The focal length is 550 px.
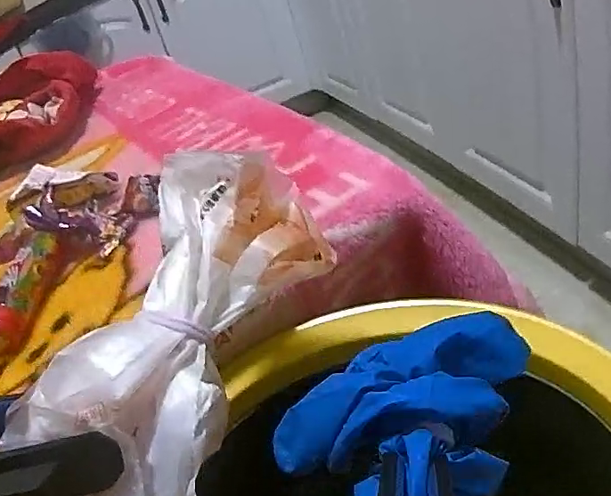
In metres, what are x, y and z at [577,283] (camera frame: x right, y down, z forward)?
(0.497, 0.056, 0.918)

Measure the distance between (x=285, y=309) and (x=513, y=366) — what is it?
0.515 feet

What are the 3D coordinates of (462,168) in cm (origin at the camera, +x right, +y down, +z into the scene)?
(33.2, -17.7, 114.1)

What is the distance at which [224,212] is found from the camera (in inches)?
8.34

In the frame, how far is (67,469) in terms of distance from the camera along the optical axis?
0.13 m

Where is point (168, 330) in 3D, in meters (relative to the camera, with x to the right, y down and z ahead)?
(-0.048, 0.027, 0.186)

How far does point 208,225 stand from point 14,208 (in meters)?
0.32

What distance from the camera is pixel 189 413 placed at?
16.2 centimetres

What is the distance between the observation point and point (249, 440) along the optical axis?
0.28 metres

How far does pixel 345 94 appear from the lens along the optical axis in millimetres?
1633

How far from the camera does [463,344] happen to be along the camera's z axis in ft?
0.48

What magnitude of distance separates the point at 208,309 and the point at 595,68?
665mm

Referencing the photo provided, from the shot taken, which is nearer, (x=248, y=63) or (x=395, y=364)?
(x=395, y=364)

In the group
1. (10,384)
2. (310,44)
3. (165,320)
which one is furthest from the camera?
(310,44)

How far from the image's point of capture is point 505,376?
5.78 inches

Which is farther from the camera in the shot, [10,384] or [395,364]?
[10,384]

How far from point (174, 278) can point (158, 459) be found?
71 mm

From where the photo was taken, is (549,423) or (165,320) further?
(549,423)

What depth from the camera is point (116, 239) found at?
13.62 inches

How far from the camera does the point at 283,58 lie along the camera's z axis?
1747 millimetres

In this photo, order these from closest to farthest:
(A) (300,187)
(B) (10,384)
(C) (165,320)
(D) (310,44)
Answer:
(C) (165,320)
(B) (10,384)
(A) (300,187)
(D) (310,44)

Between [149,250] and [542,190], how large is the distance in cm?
77.0

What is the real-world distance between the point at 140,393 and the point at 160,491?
0.099ft
